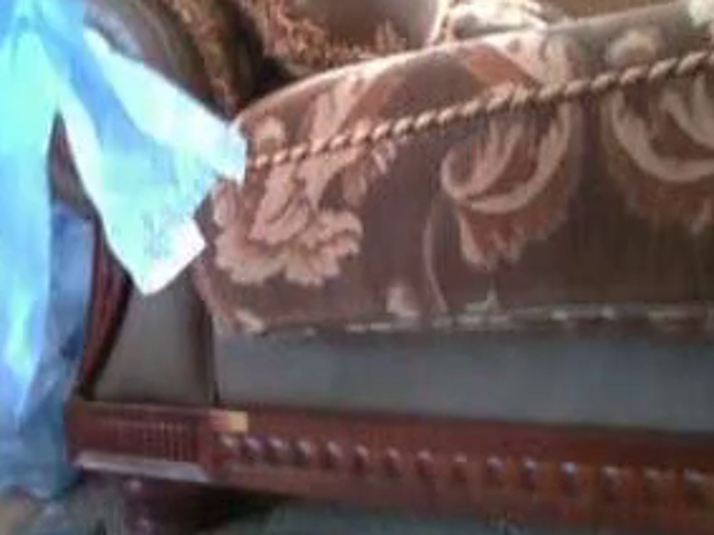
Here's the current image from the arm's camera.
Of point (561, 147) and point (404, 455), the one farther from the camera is point (404, 455).
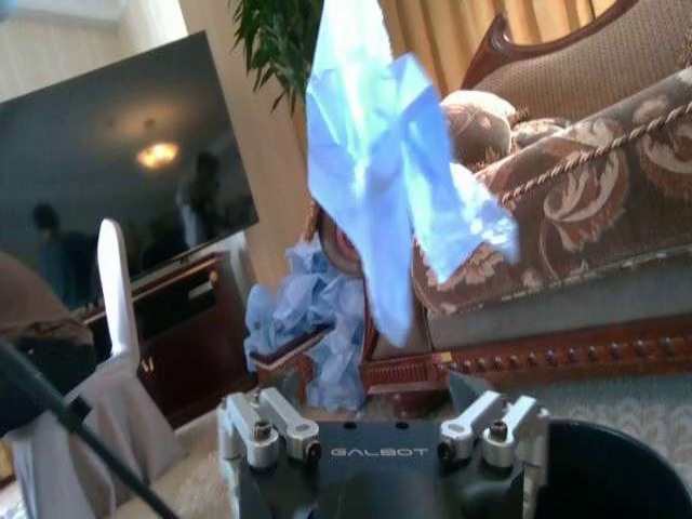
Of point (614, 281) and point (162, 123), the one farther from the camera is point (162, 123).
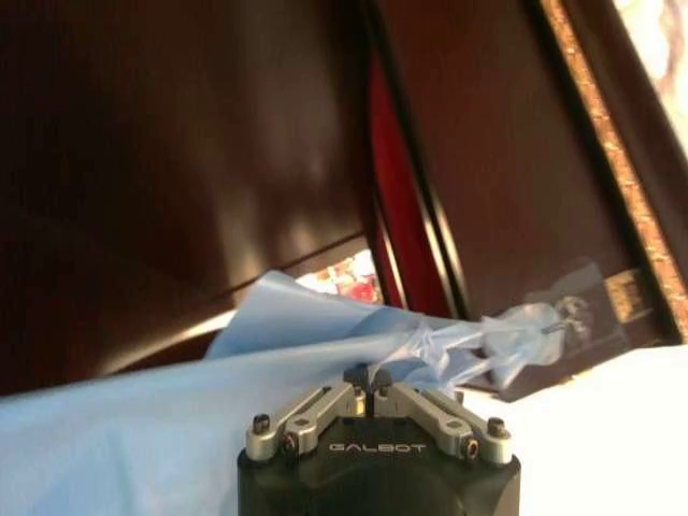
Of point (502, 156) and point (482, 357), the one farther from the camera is point (502, 156).
